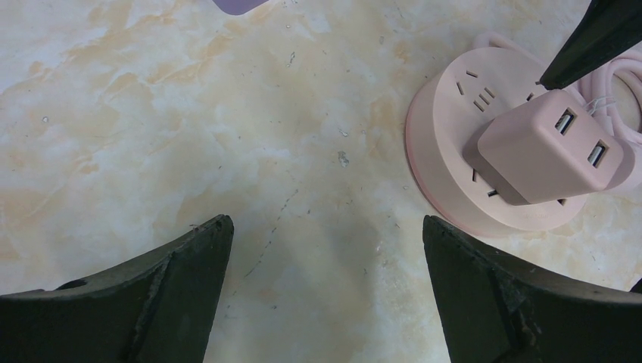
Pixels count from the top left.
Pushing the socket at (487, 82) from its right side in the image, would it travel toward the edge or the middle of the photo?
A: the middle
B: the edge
A
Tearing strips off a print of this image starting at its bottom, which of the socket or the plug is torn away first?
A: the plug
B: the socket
A
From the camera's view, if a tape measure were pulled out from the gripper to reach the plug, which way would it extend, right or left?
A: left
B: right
B
